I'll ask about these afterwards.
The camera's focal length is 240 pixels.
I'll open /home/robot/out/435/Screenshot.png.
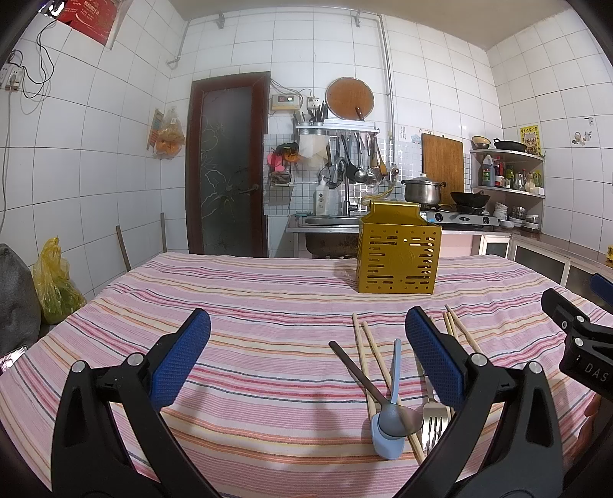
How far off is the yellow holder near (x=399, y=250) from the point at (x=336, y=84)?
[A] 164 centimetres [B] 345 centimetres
[A] 164 centimetres
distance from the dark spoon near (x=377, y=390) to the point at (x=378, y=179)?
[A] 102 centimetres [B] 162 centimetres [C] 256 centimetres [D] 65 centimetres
[B] 162 centimetres
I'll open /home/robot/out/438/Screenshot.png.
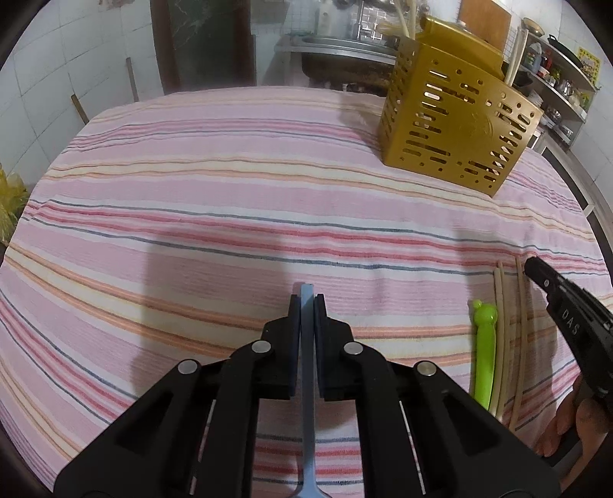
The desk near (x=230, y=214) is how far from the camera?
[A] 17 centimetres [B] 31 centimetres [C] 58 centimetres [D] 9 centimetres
[A] 17 centimetres
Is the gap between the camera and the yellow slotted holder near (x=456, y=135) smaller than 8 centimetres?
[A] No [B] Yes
[A] No
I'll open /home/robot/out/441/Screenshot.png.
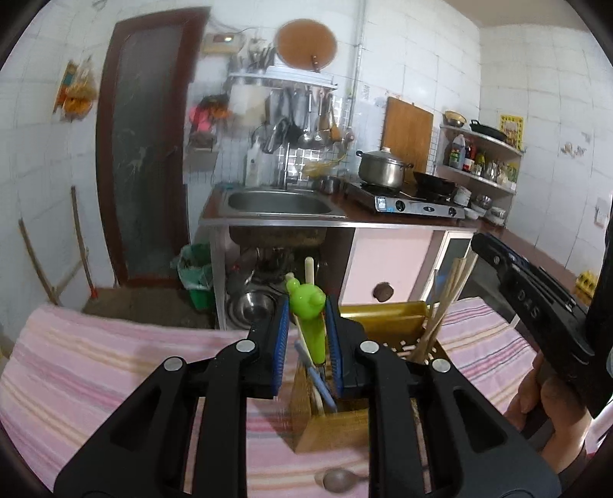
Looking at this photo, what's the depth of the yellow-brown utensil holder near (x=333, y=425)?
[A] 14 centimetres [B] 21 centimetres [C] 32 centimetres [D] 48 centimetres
[A] 14 centimetres
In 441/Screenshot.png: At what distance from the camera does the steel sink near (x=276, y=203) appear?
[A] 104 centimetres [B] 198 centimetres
[A] 104 centimetres
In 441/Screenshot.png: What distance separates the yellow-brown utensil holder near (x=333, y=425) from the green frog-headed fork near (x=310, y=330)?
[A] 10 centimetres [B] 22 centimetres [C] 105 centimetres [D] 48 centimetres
[A] 10 centimetres
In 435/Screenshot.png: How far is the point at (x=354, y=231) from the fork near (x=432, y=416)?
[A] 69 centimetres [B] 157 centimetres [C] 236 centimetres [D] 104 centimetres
[D] 104 centimetres
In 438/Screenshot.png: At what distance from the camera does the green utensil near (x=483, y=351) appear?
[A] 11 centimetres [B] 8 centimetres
[A] 11 centimetres
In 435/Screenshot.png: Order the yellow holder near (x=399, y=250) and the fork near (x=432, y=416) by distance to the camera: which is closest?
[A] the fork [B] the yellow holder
[A] the fork
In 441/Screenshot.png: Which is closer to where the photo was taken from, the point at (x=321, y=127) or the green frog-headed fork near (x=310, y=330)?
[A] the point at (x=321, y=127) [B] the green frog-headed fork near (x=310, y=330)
[B] the green frog-headed fork near (x=310, y=330)
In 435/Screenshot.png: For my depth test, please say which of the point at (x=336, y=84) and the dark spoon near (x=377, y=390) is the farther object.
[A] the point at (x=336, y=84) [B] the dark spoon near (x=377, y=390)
[A] the point at (x=336, y=84)
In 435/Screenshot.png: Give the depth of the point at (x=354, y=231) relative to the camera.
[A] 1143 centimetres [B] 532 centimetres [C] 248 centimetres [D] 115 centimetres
[D] 115 centimetres
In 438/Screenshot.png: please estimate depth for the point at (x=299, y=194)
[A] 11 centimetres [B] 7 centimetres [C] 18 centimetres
[C] 18 centimetres
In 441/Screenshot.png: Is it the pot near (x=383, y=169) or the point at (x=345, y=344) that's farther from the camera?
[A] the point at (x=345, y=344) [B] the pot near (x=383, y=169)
[B] the pot near (x=383, y=169)
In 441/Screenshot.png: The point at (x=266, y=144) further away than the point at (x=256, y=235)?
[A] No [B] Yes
[B] Yes
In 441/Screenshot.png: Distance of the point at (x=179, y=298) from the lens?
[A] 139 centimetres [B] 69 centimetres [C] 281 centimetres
[A] 139 centimetres
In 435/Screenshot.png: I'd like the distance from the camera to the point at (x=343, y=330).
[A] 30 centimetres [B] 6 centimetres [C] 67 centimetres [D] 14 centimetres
[A] 30 centimetres
